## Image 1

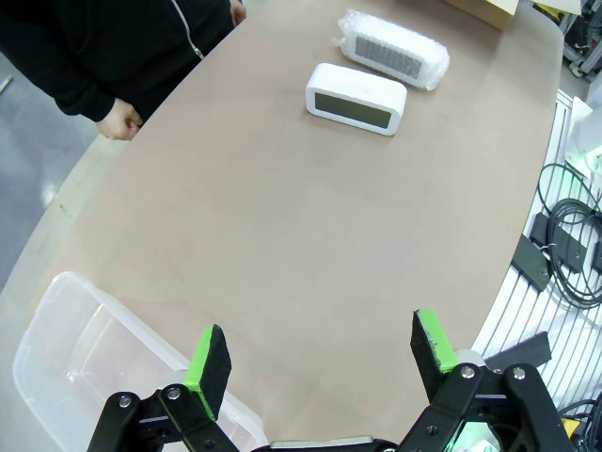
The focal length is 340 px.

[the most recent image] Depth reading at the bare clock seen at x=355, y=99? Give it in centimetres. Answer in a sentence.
The camera is 42.3 centimeters from the bare clock seen at x=355, y=99.
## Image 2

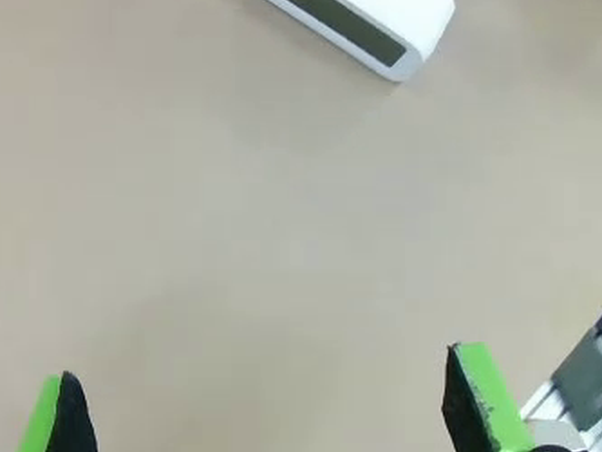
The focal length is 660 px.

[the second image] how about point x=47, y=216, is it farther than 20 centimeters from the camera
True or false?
True
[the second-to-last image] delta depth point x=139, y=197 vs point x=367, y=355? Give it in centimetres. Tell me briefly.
Estimated 7.3 centimeters.
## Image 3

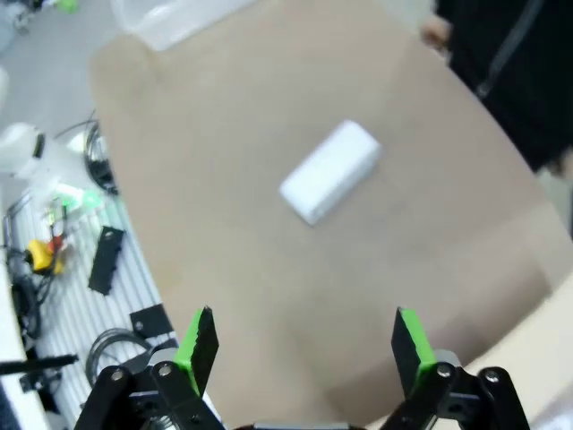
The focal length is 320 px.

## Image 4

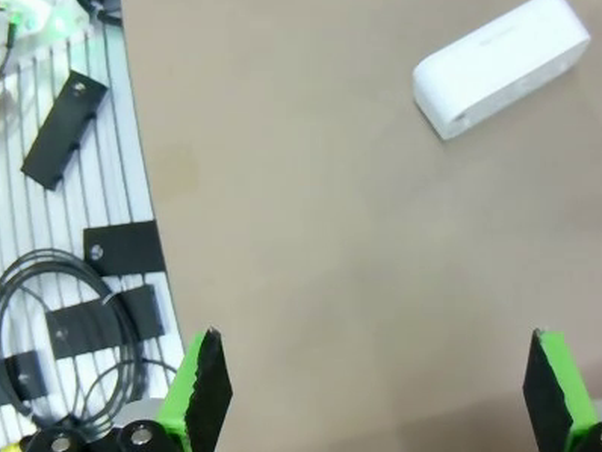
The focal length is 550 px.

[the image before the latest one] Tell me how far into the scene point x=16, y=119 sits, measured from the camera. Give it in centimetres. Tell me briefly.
Depth: 187.5 centimeters.
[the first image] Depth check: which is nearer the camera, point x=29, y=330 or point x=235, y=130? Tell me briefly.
Closer: point x=29, y=330
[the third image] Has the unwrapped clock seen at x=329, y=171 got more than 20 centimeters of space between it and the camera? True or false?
True
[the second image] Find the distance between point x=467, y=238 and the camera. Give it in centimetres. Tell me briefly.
Approximately 46.2 centimeters.
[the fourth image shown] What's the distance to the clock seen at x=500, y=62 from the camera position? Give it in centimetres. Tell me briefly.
Roughly 35.3 centimeters from the viewpoint.
